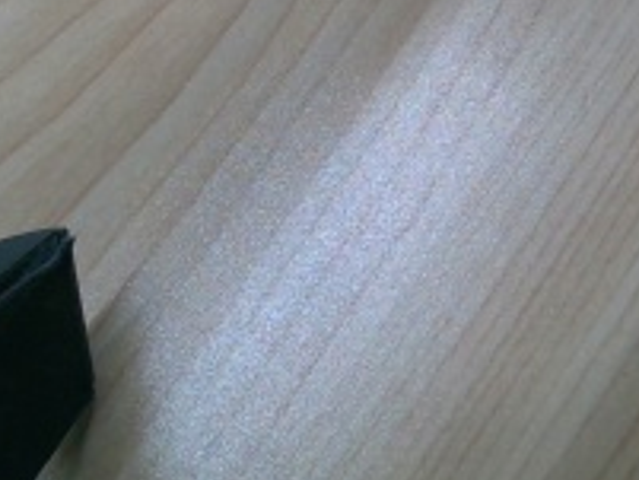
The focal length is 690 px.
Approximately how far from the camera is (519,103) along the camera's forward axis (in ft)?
0.398

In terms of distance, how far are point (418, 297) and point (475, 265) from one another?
0.42 inches

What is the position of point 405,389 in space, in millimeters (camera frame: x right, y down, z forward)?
(13, 23, 103)

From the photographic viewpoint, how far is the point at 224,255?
0.377 ft

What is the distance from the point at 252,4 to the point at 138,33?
22 millimetres

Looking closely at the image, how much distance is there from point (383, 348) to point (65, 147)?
6.6 centimetres

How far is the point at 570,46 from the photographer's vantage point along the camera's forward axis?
125 millimetres

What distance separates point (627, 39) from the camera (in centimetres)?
12.4

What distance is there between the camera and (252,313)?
0.362ft

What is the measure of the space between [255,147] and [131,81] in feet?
0.090

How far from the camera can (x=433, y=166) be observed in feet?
0.386

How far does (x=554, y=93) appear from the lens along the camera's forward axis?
12.1 centimetres

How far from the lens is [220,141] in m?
0.124

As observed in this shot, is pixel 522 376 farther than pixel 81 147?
No

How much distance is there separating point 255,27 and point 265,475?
3.21 inches

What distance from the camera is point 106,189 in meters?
0.122

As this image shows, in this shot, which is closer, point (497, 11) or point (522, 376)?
point (522, 376)

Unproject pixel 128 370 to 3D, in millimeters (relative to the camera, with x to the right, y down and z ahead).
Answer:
(-29, 20, 109)

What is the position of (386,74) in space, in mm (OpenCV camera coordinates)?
(13, -30, 127)
